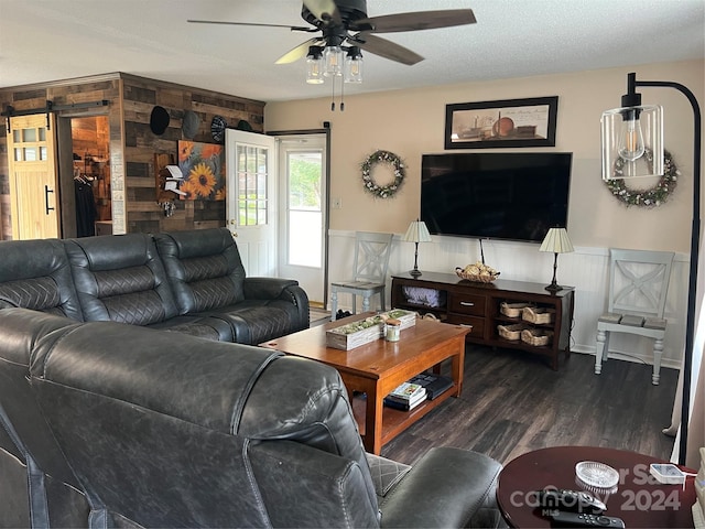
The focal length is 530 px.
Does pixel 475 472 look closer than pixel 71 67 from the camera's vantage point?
Yes

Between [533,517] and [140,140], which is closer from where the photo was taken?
[533,517]

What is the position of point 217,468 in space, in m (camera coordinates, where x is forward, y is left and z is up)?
(1.02, 0.26, -0.39)

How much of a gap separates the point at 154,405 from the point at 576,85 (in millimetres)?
4636

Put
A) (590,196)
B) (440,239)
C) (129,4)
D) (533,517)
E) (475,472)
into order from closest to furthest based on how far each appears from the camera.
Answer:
(533,517), (475,472), (129,4), (590,196), (440,239)

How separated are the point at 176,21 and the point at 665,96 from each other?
3.74 metres

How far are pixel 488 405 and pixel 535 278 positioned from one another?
1.83 meters

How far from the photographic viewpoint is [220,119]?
6.01 meters

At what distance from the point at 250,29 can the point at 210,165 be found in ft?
8.55

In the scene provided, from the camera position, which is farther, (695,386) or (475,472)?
(695,386)

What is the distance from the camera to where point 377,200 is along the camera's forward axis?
5.83m

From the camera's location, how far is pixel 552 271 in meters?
4.87

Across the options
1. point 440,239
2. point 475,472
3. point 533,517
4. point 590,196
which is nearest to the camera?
point 533,517

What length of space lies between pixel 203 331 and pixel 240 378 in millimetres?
2612

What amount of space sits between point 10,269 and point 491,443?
2.91 m

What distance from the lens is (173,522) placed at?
1246 mm

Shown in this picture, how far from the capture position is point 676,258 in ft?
14.0

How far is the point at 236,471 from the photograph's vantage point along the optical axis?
3.29ft

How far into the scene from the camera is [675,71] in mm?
4199

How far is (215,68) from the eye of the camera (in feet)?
15.6

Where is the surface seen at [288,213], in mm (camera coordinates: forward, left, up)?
(6691, 816, 648)

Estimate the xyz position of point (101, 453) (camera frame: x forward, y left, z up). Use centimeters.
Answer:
(123, 58, -44)

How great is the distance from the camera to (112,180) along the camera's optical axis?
5.15 m
